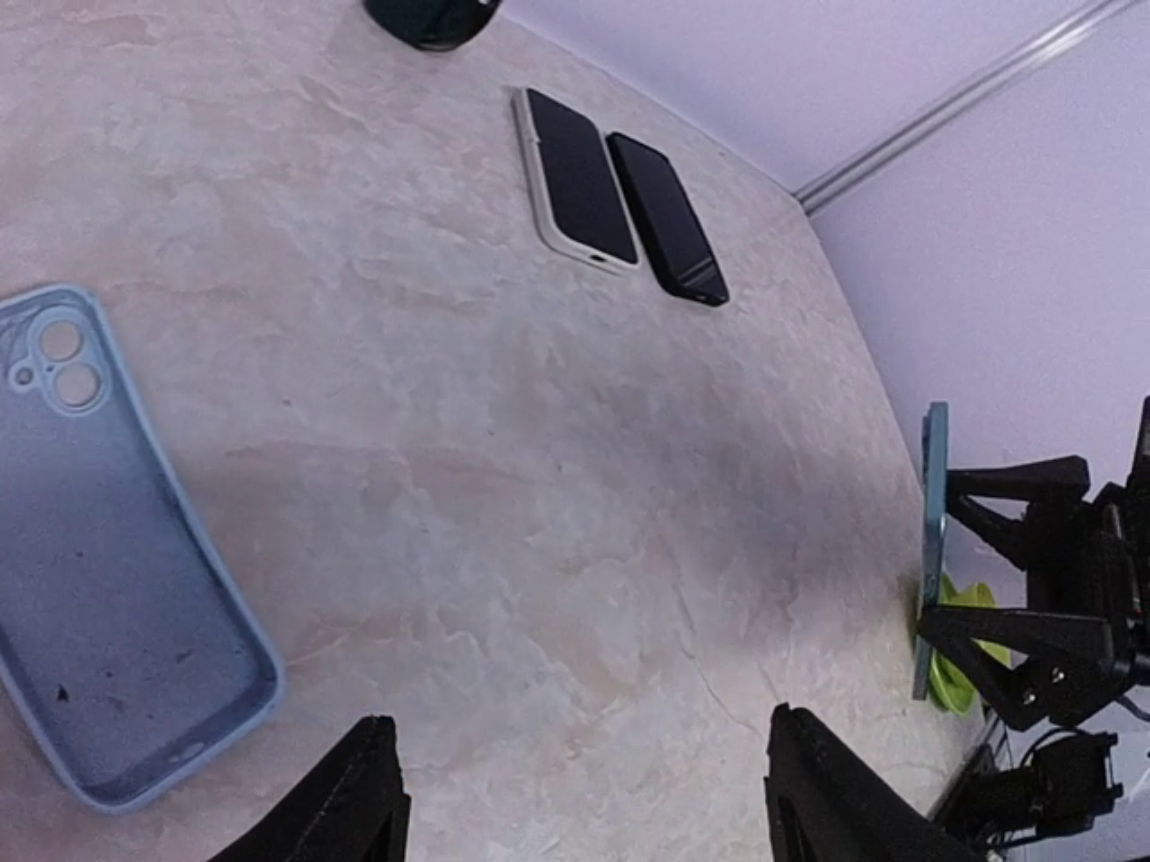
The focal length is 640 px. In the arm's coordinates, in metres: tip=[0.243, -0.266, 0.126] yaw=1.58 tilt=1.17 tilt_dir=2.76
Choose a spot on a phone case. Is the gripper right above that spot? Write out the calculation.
Phone case: at (137, 663)
Where the gripper would land: (332, 755)
Error right in the image ≈ -0.065 m
Error up in the image ≈ 0.016 m
Image right, in the arm's axes = (cos(yaw), sin(yaw)) = (cos(1.58), sin(1.58)) = (-0.009, 1.000)
Image up, in the arm's axes = (-sin(yaw), cos(yaw)) = (-1.000, -0.009)
Move = error right · image right + error up · image up = -0.065 · (-0.009, 1.000) + 0.016 · (-1.000, -0.009) = (-0.015, -0.065) m
New position = tip + move = (0.243, -0.266) + (-0.015, -0.065) = (0.228, -0.331) m
Distance to move = √((-0.015)² + (-0.065)²) = 0.067 m
Lined up (within 0.02 m)? 0.067 ≥ 0.02, so no
